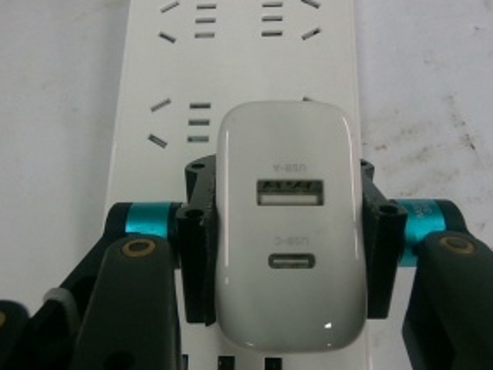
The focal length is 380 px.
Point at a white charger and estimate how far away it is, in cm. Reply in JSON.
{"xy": [290, 271], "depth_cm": 8.4}
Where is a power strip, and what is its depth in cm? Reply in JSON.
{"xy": [222, 54], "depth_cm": 13.9}
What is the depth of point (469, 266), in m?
0.069
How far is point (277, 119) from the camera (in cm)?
9.4
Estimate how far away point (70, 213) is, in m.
0.159
